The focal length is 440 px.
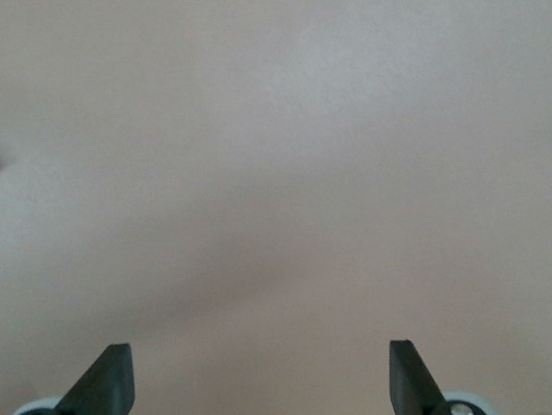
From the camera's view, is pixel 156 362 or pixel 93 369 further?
pixel 156 362

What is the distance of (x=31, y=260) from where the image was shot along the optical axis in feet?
2.00

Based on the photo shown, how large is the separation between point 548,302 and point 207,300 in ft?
1.57

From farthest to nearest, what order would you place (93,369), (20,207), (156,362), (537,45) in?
(156,362) → (20,207) → (537,45) → (93,369)

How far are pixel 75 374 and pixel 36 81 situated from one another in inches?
16.06

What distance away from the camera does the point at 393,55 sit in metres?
0.55

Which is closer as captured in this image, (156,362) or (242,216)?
(242,216)

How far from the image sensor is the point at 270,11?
1.766 feet

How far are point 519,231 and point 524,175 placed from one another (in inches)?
3.01

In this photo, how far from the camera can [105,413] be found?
132mm

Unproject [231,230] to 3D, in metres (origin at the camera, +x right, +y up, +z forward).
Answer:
(-0.059, -0.030, 0.595)

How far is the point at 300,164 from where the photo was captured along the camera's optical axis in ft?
1.89

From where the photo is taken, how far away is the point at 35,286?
61.6 centimetres

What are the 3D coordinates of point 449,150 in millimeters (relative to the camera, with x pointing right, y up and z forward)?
(230, 75, 567)

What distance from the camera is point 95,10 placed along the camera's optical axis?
0.54m

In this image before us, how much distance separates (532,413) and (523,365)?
0.257ft

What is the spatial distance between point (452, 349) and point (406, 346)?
1.781 ft

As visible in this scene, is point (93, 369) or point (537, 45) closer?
point (93, 369)

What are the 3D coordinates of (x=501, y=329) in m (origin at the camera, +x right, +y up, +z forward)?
(0.321, -0.173, 0.614)

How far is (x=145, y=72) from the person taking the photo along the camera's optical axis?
0.56 meters

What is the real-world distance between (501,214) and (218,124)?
0.40m

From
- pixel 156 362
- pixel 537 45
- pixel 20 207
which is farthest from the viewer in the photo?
pixel 156 362

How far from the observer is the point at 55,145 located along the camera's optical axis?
578 mm
